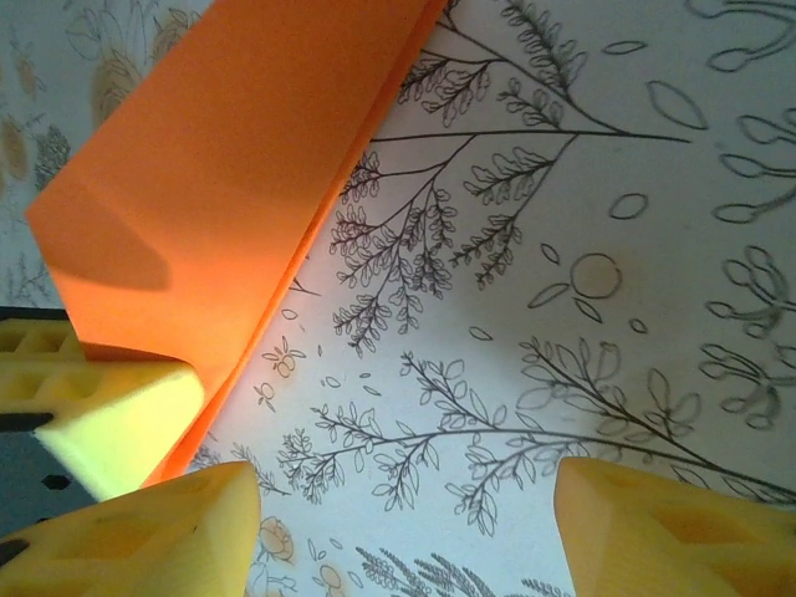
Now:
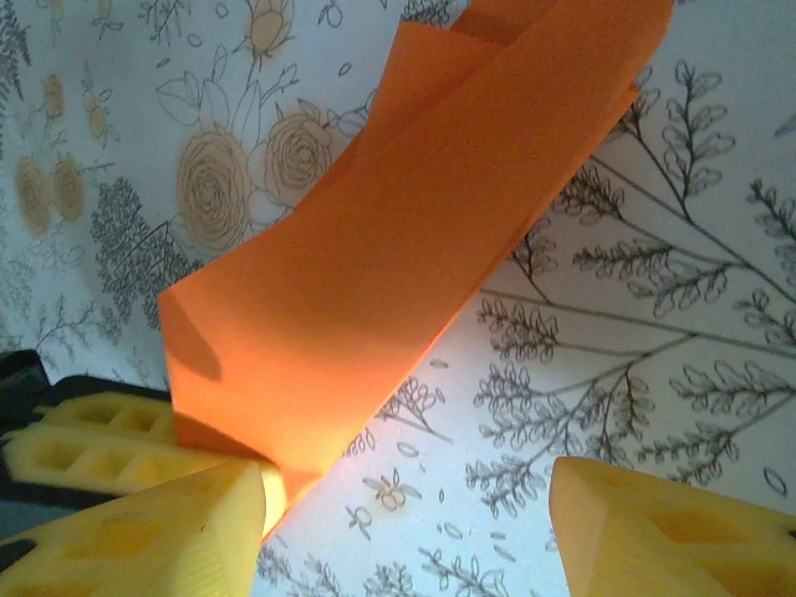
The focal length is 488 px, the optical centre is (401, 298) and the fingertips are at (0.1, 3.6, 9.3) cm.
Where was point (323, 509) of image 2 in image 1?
[237, 395]
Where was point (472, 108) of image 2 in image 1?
out of view
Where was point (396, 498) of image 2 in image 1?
[287, 364]
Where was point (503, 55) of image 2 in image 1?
out of view
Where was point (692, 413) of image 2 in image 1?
[484, 209]
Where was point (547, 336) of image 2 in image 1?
[372, 171]
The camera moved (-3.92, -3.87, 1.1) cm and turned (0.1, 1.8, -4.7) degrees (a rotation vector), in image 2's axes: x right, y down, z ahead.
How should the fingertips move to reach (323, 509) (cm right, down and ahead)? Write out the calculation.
Match in image 1: (237, 395)
Lens distortion: small
Corrected for the turn = (237, 395) rotated by (-0.1, -1.8, 4.7) degrees = (212, 382)
Shift in y = 382 − 509 = -127 px
Pixels from centre = 382 − 298 = 84 px
Depth = (focal length × move down − pixels from centre × move ahead) ÷ shift = (488 × (-3.87) − 84 × 1.1) ÷ (-127) = (-1888.56 − 92.4) ÷ (-127) = -1980.96 ÷ (-127) = 15.6 cm
Right of the camera = (x − centre x) × depth ÷ focal length = (323 − 401) × 15.6 ÷ 488 = -2.5 cm
Down from the camera = (y − centre y) × depth ÷ focal length = (509 − 298) × 15.6 ÷ 488 = 6.7 cm
Offset = (right, down, depth) − fingertips = (-2.5, 6.7, 15.6) − (0.1, 3.6, 9.3) = (-2.6, 3.1, 6.3) cm
Would the fingertips close on that exact spot? no
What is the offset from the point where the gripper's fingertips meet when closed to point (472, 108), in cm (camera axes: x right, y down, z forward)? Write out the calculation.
Match in image 1: out of view, so can't triangulate
Depth ≈ 9.2 cm
Right of the camera = (x − centre x) × depth ÷ focal length = (472 − 401) × 9.2 ÷ 488 = 1.3 cm
Down from the camera = (y − centre y) × depth ÷ focal length = (108 − 298) × 9.2 ÷ 488 = -3.6 cm
Offset = (right, down, depth) − fingertips = (1.3, -3.6, 9.2) − (0.1, 3.6, 9.3) = (1.2, -7.2, -0.1) cm
Would the fingertips close on that exact spot? no
